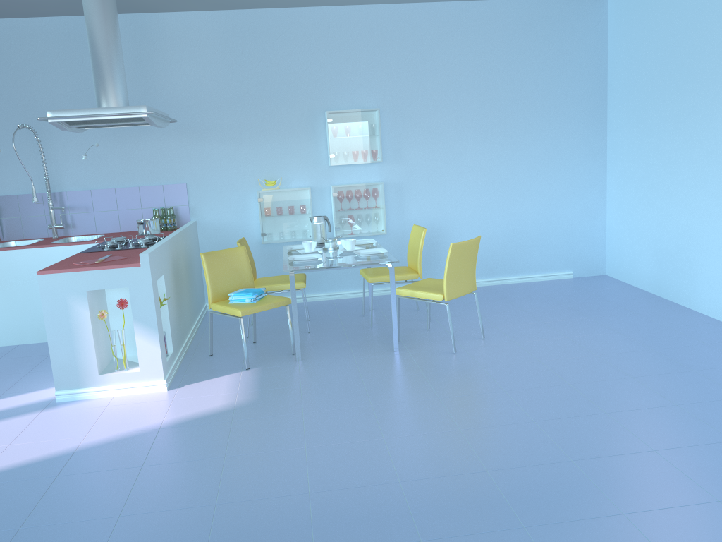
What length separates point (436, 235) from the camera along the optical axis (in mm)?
5676

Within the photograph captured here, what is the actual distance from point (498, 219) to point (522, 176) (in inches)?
17.4

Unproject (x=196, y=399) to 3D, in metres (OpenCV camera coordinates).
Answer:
(-0.90, 0.71, 3.44)

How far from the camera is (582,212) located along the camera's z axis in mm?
5810

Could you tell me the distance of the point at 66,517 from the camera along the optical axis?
234 cm

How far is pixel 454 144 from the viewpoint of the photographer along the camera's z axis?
18.2 feet

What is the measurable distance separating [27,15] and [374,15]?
2.75 metres

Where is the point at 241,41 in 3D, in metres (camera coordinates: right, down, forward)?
(-0.99, -1.90, 5.19)

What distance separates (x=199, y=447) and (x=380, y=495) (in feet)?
3.13

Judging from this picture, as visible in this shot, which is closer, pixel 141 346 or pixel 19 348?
pixel 141 346

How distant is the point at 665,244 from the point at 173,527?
4.18 meters

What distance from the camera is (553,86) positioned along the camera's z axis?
5.57m

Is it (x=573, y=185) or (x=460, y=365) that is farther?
(x=573, y=185)

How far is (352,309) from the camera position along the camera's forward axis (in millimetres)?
5236

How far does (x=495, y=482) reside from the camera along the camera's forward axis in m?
2.39

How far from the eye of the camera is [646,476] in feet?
7.77

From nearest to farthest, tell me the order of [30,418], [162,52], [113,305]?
[30,418] < [113,305] < [162,52]

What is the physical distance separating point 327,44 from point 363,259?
7.21ft

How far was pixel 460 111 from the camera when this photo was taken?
5.51m

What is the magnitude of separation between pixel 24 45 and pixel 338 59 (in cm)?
251

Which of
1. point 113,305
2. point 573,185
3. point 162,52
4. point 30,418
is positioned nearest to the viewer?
point 30,418

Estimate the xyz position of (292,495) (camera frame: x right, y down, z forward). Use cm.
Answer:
(-26, 86, 239)

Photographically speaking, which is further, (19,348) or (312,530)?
(19,348)
